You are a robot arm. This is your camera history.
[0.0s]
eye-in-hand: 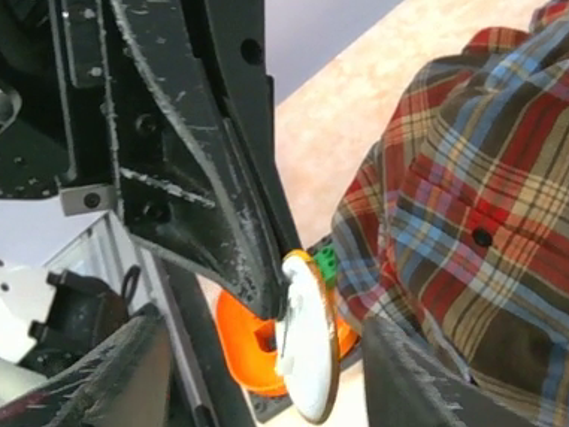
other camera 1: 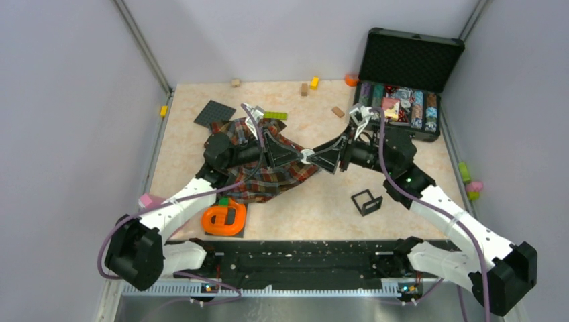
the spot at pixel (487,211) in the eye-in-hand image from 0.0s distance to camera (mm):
360
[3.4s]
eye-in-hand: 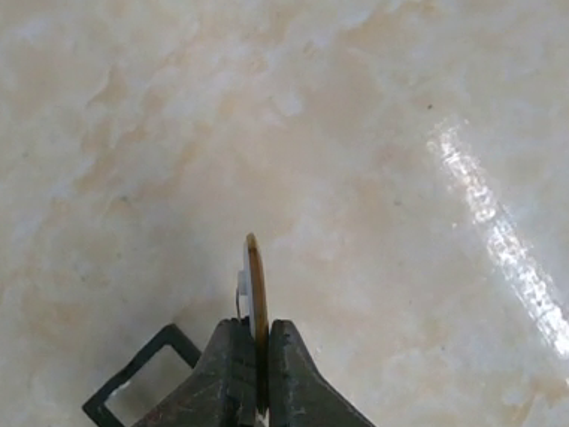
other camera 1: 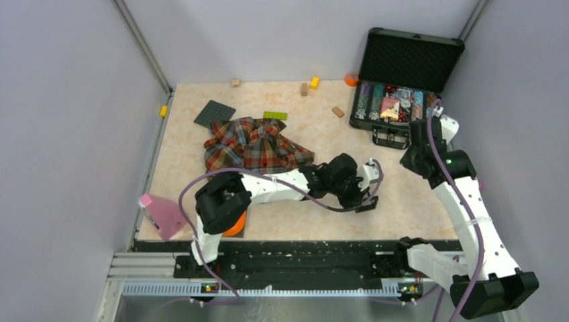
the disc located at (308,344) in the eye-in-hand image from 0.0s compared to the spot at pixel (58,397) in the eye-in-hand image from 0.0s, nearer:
spot at pixel (58,397) in the eye-in-hand image from 0.0s
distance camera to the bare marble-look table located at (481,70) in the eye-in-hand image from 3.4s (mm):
341
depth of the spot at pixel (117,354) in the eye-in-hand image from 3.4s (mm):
366
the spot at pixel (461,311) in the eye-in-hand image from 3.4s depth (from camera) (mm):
347
